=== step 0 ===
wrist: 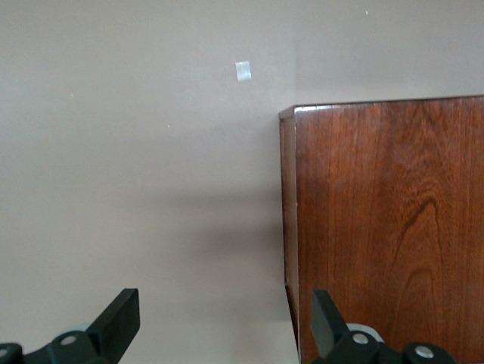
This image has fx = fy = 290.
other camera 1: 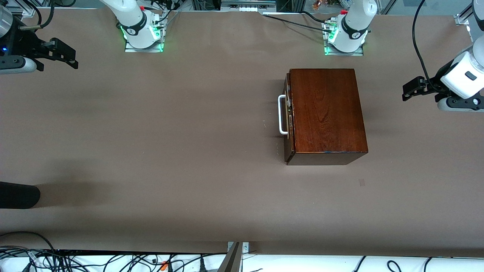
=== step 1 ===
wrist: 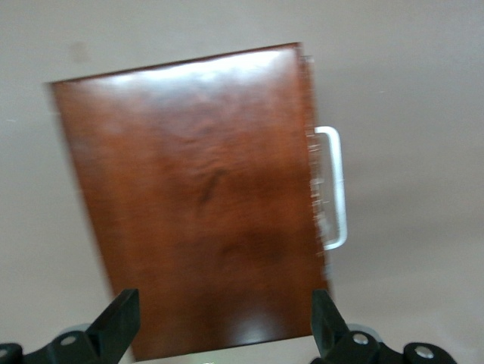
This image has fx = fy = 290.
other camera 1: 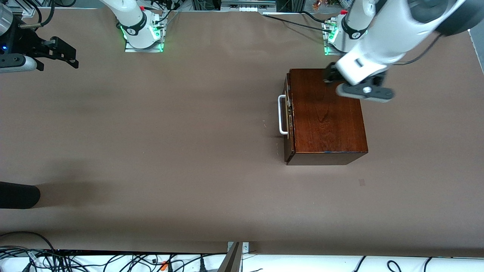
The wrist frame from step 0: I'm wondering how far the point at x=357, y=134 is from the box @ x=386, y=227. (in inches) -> About 4.6 inches.
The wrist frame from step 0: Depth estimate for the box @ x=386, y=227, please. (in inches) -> About 13.6 inches.
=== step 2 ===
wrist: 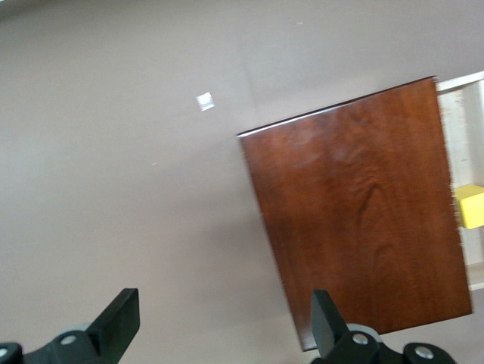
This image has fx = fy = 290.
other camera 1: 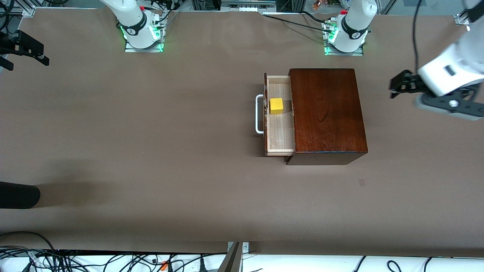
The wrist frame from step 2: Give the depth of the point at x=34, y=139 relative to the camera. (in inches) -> About 24.0 inches.
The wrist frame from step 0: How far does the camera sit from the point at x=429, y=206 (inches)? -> About 13.4 inches.
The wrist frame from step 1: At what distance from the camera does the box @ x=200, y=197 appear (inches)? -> About 12.6 inches.
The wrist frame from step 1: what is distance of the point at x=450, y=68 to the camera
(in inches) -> About 19.5 inches.
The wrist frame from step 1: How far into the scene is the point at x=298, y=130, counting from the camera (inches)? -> About 12.0 inches.
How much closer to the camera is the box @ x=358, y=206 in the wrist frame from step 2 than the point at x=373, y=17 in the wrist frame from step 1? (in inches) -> 3.2 inches.
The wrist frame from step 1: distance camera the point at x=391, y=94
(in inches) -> About 19.8 inches.
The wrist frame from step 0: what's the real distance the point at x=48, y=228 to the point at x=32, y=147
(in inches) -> About 6.3 inches.
